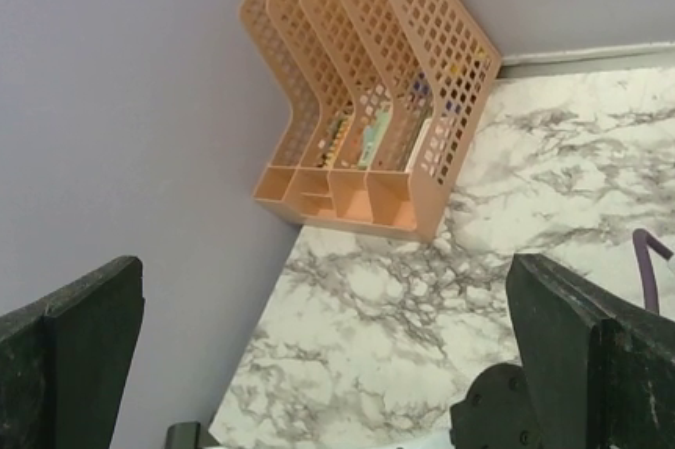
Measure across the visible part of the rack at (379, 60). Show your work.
True size ~ 35.6 cm
Opposite edges: (285, 94), (493, 78)
Apparent size = sqrt((493 - 285)**2 + (94 - 78)**2) = 209 px
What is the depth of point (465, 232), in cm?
82.7
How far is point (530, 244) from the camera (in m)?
0.754
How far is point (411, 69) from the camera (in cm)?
91.7
